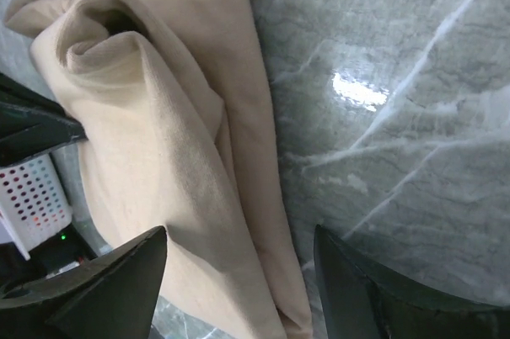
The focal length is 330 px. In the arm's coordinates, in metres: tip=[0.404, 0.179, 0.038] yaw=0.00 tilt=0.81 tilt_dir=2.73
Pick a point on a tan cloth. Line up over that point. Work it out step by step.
Tan cloth: at (169, 97)
Where the gripper would land: (239, 233)
Gap right in the image ≈ -0.019 m
Gap up in the image ≈ 0.061 m
Image right, in the arm's axes = (cos(yaw), sin(yaw)) = (cos(0.00), sin(0.00)) = (1.000, 0.000)
Image up, in the arm's axes = (-sin(yaw), cos(yaw)) = (0.000, 1.000)
Move = gap right × image right + gap up × image up = -0.019 × (1.000, 0.000) + 0.061 × (0.000, 1.000) = (-0.019, 0.061) m
Target = tip + move = (0.404, 0.179) + (-0.019, 0.061) = (0.385, 0.240) m
Distance to move = √((-0.019)² + 0.061²) = 0.064 m
Lined up to begin with (within 0.02 m)? 0.064 ≥ 0.02, so no
